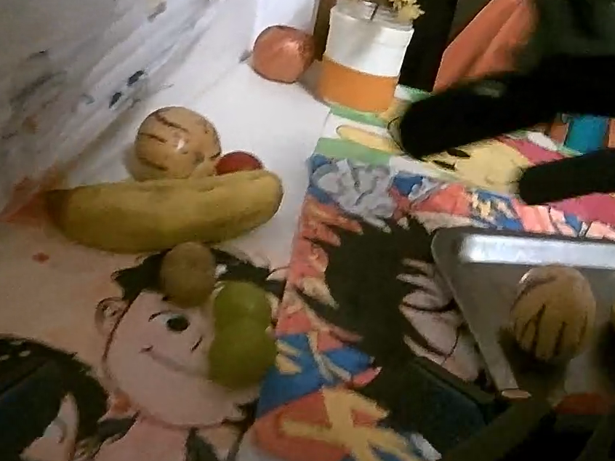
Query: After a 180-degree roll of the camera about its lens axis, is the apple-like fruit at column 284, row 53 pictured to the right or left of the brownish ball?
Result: Left.
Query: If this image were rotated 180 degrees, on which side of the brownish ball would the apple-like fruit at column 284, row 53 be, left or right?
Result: Left.
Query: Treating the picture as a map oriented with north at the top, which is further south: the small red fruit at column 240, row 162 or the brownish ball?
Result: The brownish ball.
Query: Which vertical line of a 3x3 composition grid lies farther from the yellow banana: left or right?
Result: Right.
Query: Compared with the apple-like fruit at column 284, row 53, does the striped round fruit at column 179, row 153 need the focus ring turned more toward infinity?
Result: No.
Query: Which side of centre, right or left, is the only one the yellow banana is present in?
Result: Left.
